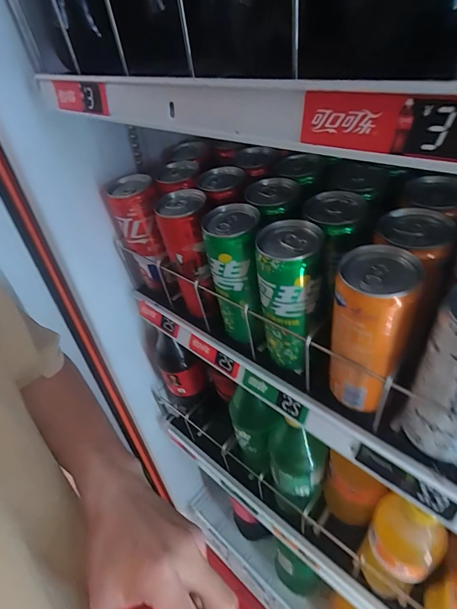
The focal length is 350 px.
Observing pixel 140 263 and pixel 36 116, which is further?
pixel 140 263

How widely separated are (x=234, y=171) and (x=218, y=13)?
0.182 meters

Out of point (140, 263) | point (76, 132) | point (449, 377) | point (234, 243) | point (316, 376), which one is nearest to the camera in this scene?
point (449, 377)

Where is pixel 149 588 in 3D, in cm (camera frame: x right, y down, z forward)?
(-5.5, 19.8, 24.2)

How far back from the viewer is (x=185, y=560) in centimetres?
25.7

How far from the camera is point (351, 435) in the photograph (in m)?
0.302

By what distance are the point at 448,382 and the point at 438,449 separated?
0.082 m

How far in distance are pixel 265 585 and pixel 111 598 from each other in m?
0.641

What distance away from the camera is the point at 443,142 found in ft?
0.418

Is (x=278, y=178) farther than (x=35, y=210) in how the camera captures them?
No

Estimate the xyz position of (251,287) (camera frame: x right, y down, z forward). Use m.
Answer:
(0.021, -0.016, 0.326)

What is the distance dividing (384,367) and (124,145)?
369 millimetres

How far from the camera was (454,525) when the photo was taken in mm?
260

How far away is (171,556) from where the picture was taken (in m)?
0.254

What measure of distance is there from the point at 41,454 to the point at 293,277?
0.909 ft

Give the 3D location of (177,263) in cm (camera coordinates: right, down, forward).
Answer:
(-5.5, -4.4, 37.4)

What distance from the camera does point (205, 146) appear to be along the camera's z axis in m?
0.443

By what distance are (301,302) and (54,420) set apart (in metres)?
0.274

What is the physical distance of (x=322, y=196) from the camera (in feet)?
1.034

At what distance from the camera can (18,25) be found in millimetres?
301

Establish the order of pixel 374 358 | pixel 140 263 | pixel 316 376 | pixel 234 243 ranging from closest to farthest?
pixel 374 358, pixel 234 243, pixel 316 376, pixel 140 263

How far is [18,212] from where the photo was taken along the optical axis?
0.420m

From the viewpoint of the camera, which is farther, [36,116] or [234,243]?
[36,116]
